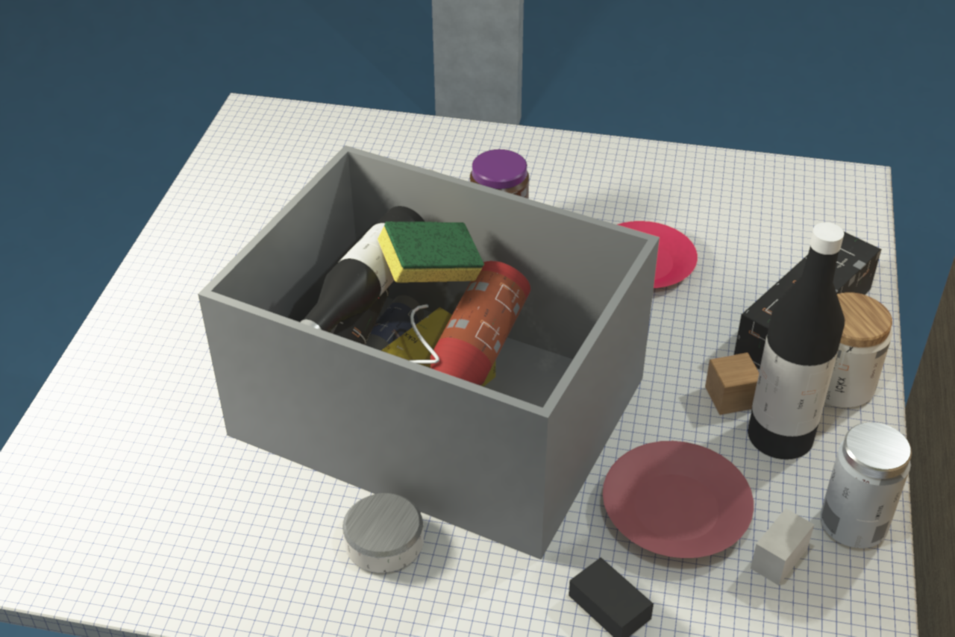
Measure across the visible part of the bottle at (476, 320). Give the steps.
Actual size ≈ 6.6 cm
Edge pixels: (456, 309), (507, 336)
Size in pixels = √((507 - 456)² + (336 - 309)²) = 58 px
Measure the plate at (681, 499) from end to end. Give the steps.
Actual size ≈ 16.2 cm
Edge pixels: (603, 499), (753, 499)
Size in pixels = 753 - 603 = 150 px
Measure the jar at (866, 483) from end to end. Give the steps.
Actual size ≈ 13.8 cm
Edge pixels: (849, 546), (883, 425)
Size in pixels = √((883 - 849)² + (546 - 425)²) = 126 px
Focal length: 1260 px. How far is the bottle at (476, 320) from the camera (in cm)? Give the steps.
Distance = focal length × actual size / size in pixels = 1260 × 6.6 / 58 = 143.4 cm
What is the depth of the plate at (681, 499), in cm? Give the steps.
Distance = focal length × actual size / size in pixels = 1260 × 16.2 / 150 = 136.1 cm
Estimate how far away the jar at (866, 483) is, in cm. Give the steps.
Distance = focal length × actual size / size in pixels = 1260 × 13.8 / 126 = 138.0 cm
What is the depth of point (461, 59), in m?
3.324
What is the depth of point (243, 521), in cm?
137.1
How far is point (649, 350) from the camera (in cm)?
156.6
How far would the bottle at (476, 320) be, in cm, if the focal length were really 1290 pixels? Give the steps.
Distance = focal length × actual size / size in pixels = 1290 × 6.6 / 58 = 146.8 cm
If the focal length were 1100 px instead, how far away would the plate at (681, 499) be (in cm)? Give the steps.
Distance = focal length × actual size / size in pixels = 1100 × 16.2 / 150 = 118.8 cm
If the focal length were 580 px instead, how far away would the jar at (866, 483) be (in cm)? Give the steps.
Distance = focal length × actual size / size in pixels = 580 × 13.8 / 126 = 63.5 cm
